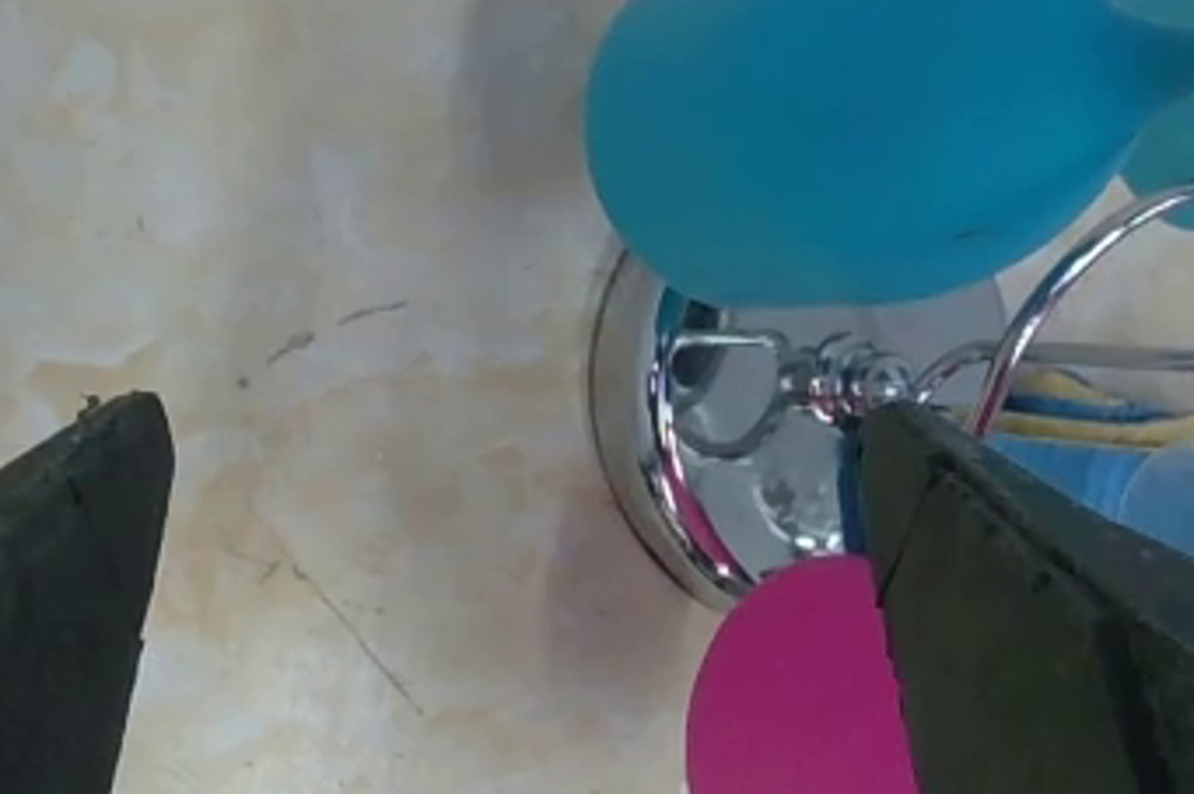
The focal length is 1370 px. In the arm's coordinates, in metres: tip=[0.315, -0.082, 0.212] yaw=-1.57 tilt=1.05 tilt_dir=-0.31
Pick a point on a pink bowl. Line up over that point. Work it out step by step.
Pink bowl: at (796, 750)
Where the gripper would land: (145, 414)
Gap right in the image ≈ 0.110 m
Gap up in the image ≈ -0.067 m
Image right, in the arm's axes = (cos(yaw), sin(yaw)) = (cos(-1.57), sin(-1.57)) = (0.001, -1.000)
Image up, in the arm's axes = (-sin(yaw), cos(yaw)) = (1.000, 0.001)
Move = gap right × image right + gap up × image up = 0.110 × (0.001, -1.000) + (-0.067) × (1.000, 0.001) = (-0.067, -0.110) m
New position = tip + move = (0.315, -0.082) + (-0.067, -0.110) = (0.248, -0.192) m
Length of the move = √((-0.067)² + (-0.110)²) = 0.129 m
Lined up before moving (within 0.02 m)? 0.129 ≥ 0.02, so no
